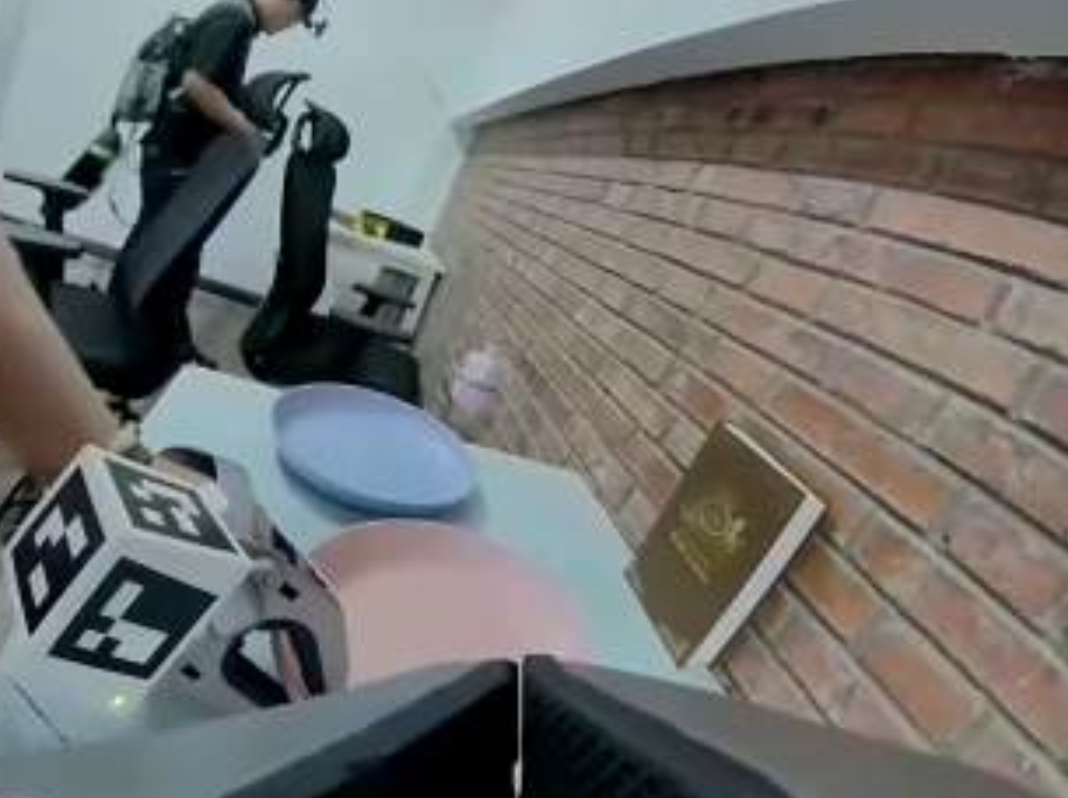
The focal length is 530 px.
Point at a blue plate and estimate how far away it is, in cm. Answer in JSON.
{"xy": [355, 446], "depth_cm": 65.0}
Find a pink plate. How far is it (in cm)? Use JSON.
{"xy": [425, 593], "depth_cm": 47.4}
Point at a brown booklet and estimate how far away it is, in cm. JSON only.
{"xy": [737, 519], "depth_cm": 51.2}
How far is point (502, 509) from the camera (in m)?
0.685
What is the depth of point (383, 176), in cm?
304.0
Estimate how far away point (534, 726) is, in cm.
9.7
